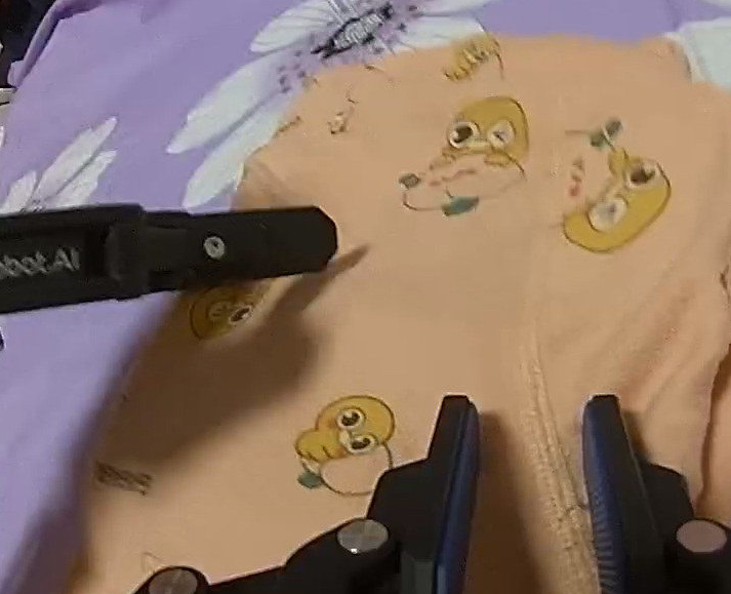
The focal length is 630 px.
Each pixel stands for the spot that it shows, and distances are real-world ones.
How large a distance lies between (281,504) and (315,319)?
0.055 meters

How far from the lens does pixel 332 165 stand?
0.223 m

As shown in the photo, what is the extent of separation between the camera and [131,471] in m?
0.167

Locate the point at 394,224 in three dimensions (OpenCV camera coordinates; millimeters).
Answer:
(8, -22, 188)

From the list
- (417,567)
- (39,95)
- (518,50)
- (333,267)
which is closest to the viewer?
(417,567)

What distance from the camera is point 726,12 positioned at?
20.0cm

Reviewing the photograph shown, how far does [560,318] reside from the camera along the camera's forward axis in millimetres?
131

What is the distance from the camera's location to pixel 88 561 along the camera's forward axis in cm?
16.3

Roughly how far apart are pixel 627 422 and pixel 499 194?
8.1cm

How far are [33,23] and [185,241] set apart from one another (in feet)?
2.630

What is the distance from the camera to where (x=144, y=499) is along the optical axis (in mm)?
158

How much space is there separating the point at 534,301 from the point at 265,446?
0.239 feet

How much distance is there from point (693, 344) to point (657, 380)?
0.011 meters

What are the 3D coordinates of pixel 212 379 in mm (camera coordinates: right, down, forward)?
(-45, 23, 177)

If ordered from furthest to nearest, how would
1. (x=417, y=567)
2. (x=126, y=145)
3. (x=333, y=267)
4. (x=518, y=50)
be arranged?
(x=126, y=145)
(x=518, y=50)
(x=333, y=267)
(x=417, y=567)

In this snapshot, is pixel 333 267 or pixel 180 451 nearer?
pixel 180 451

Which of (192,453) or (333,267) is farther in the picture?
(333,267)

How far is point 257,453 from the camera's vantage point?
148mm

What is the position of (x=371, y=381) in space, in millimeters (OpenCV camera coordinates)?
(1, 19, 146)

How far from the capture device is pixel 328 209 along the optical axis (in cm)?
20.9

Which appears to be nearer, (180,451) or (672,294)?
(672,294)

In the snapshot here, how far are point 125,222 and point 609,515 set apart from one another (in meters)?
0.099

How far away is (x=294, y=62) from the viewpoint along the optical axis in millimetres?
365
